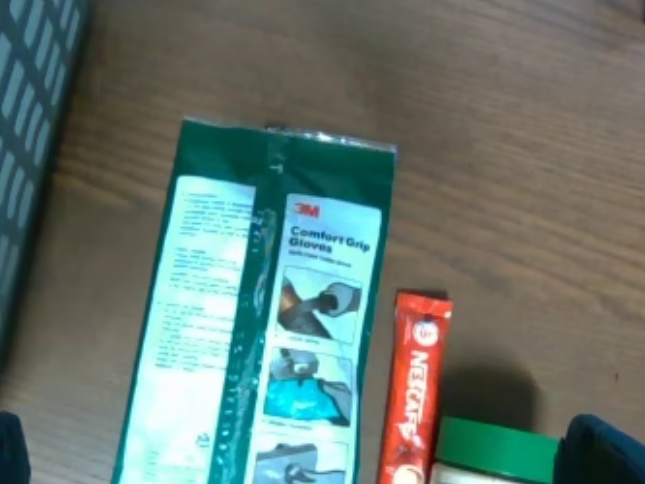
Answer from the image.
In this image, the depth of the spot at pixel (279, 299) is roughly 15 in.
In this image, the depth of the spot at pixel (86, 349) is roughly 14 in.
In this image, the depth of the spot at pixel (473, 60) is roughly 17 in.
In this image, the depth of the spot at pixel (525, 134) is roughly 17 in.
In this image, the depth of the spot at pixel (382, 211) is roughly 16 in.
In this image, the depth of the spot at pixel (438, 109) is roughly 17 in.
